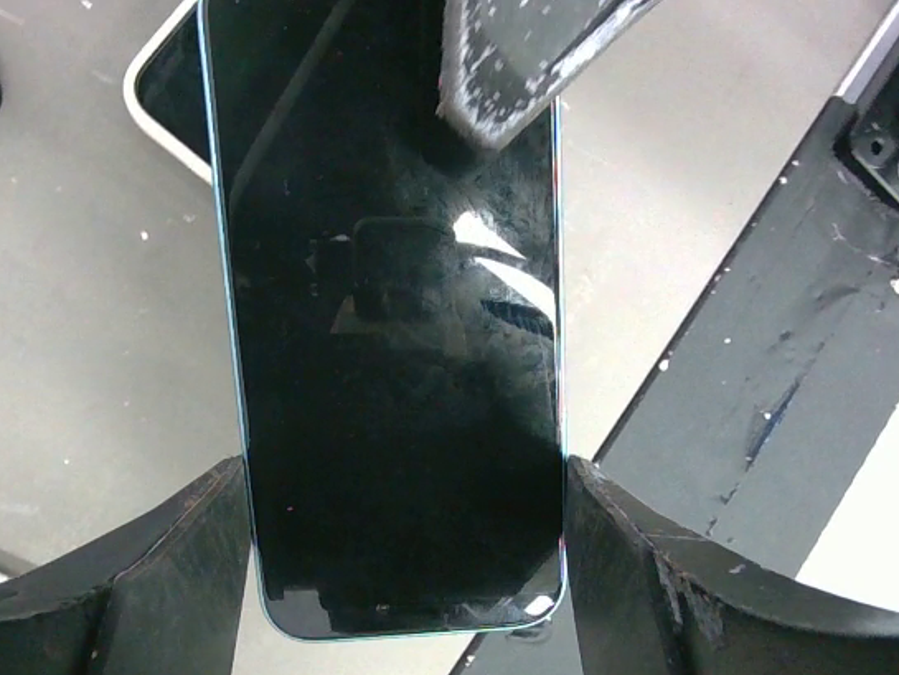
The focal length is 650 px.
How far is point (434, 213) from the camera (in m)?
0.130
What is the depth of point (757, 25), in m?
0.280
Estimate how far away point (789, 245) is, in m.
0.289
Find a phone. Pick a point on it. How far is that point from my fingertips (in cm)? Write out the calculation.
Where the fingertips would meet: pixel (408, 477), depth: about 14.9 cm
Phone: pixel (390, 251), depth: about 13.1 cm
Forward = object depth - fingertip depth = 13.1 - 14.9 = -1.8 cm
Right of the fingertips: about -0.4 cm
Down from the fingertips: about -4.8 cm
Straight-line distance = sqrt(forward^2 + right^2 + down^2) = sqrt((-1.8)^2 + (-0.4)^2 + (-4.8)^2) = 5.1 cm
